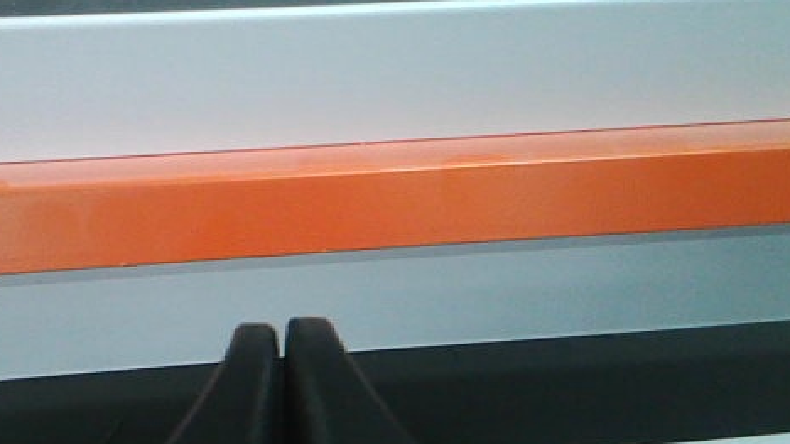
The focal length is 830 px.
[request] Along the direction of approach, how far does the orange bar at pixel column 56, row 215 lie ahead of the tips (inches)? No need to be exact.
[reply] Measured along the approach axis, the fingertips are short of the orange bar at pixel column 56, row 215 by 3in.
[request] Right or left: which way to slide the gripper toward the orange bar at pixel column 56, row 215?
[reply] Horizontally, the orange bar at pixel column 56, row 215 is offset from the gripper to the left.
